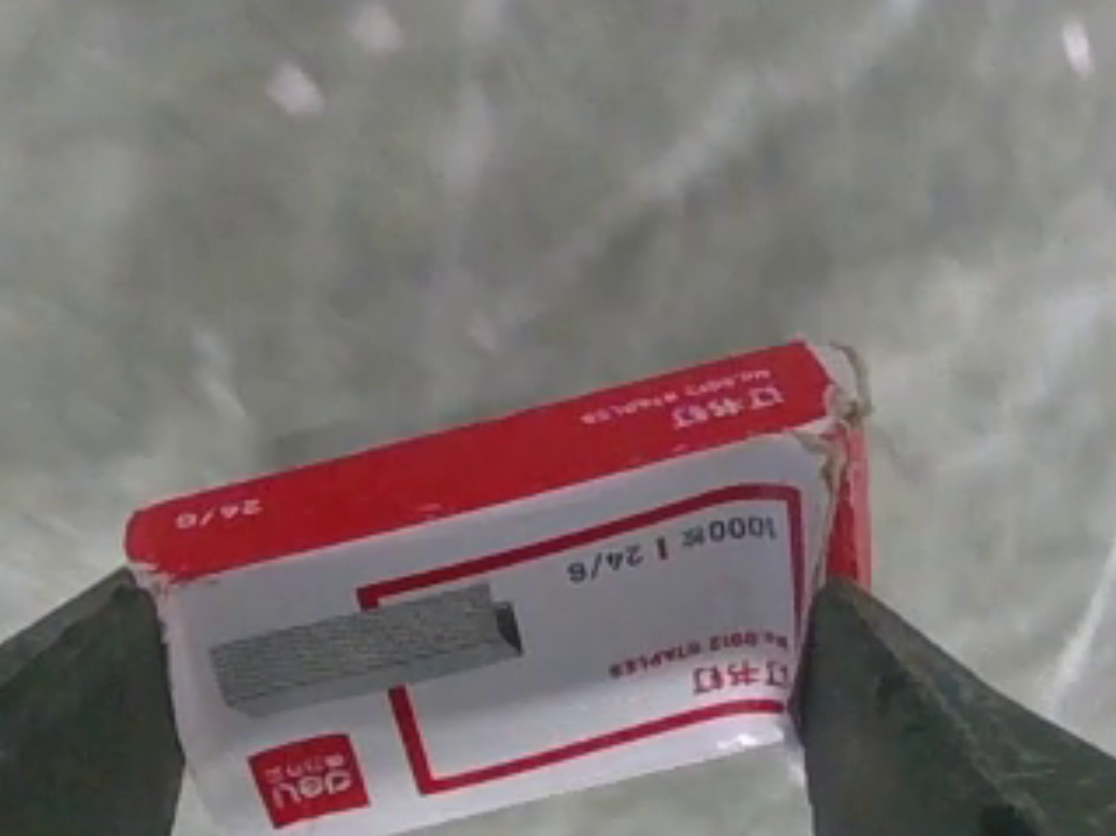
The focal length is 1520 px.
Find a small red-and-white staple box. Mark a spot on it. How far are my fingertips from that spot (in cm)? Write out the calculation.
Where the fingertips would meet: pixel (497, 589), depth ≈ 14.9 cm
Small red-and-white staple box: pixel (551, 547), depth ≈ 14.0 cm
Forward = object depth - fingertip depth = 14.0 - 14.9 = -0.9 cm
Right of the fingertips ≈ 0.5 cm
Down from the fingertips ≈ -0.5 cm
Distance = sqrt(forward^2 + right^2 + down^2) = sqrt((-0.9)^2 + 0.5^2 + (-0.5)^2) = 1.1 cm
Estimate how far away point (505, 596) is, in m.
0.141
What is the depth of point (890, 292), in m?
0.187
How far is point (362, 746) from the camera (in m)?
0.146
